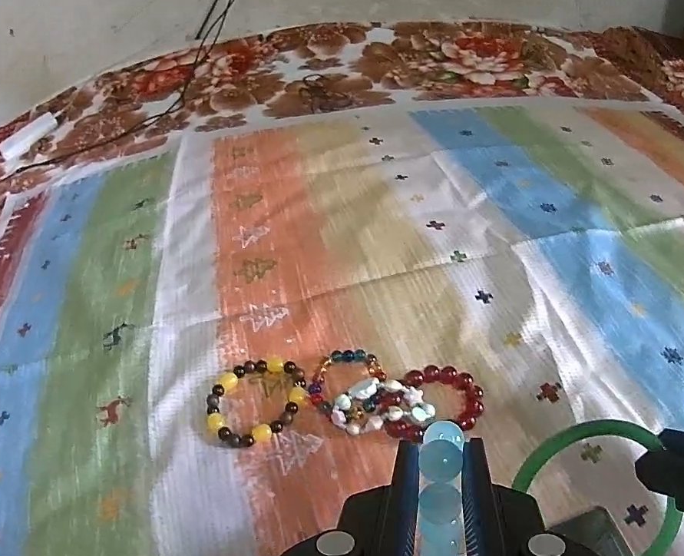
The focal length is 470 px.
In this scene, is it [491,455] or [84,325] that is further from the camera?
[84,325]

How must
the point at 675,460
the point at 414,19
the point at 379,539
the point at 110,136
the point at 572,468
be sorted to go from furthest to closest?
the point at 414,19 > the point at 110,136 > the point at 572,468 > the point at 675,460 > the point at 379,539

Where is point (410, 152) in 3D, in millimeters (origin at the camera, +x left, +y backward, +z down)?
(-89, -635, -175)

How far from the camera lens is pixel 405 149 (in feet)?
2.112

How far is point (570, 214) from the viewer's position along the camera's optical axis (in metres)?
0.498

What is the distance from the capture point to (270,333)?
39.8 cm

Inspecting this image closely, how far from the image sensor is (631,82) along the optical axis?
2.969 feet

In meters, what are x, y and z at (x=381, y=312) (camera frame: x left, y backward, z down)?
(-0.033, -0.402, 0.029)

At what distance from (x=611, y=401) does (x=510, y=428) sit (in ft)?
0.277

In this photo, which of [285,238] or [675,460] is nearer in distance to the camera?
[675,460]

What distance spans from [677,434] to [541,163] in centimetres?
53.9

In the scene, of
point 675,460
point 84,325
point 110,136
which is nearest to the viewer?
point 675,460

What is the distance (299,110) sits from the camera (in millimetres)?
790

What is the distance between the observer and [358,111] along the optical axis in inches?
30.36

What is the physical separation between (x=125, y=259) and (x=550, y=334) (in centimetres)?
45.2

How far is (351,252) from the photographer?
470 mm

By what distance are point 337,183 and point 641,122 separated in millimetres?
655

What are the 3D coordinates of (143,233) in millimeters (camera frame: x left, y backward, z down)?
(244, -540, -60)

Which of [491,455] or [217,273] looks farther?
[217,273]

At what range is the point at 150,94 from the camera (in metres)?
0.889

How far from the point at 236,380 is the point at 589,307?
31.2cm

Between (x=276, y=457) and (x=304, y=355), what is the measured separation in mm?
93

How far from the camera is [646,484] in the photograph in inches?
5.46
